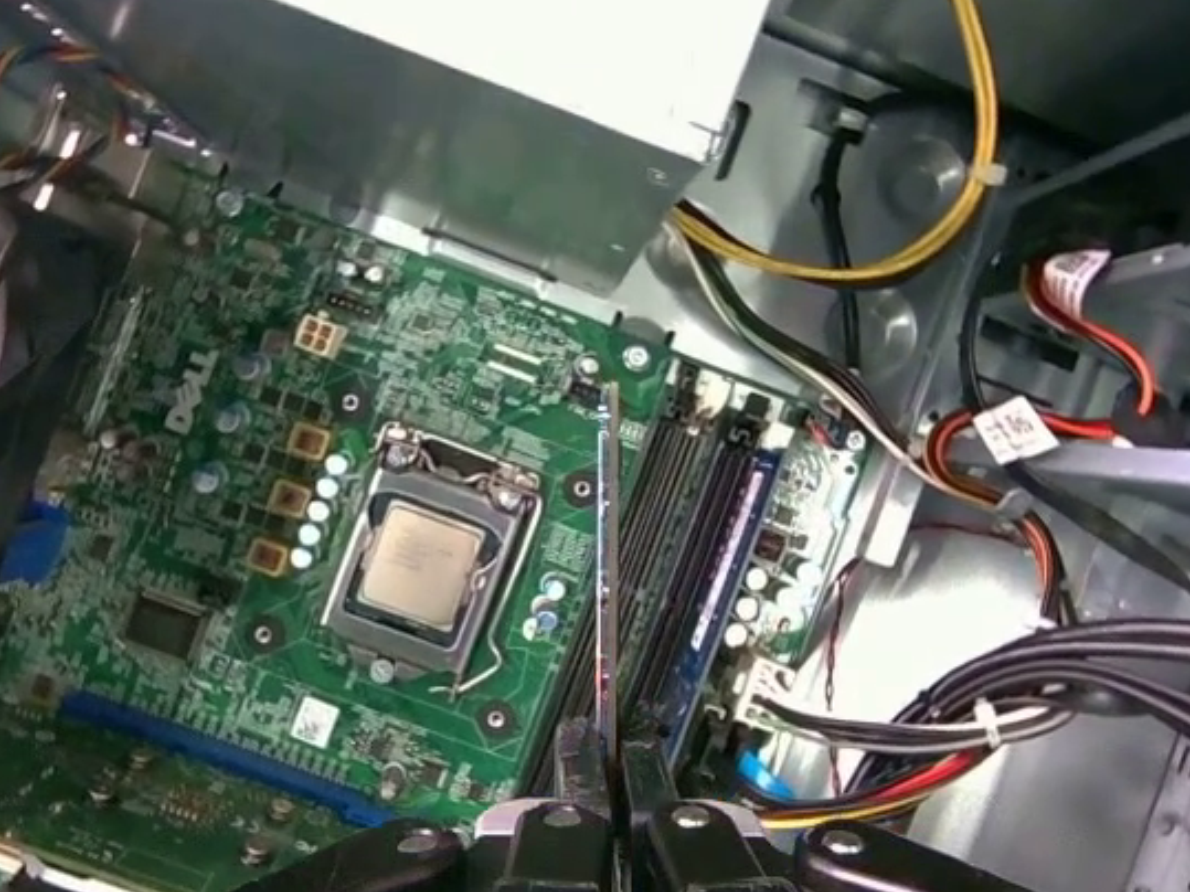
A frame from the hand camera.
[request] Could a parallel gripper set to 30 millimeters close around the CPU socket?
[reply] No
[request] how long is the CPU socket actually, not in the image
Roughly is fine.
[reply] 67 millimeters
[request] Work out how far the CPU socket is from the camera's viewpoint. Roughly is fine.
[reply] 260 millimeters
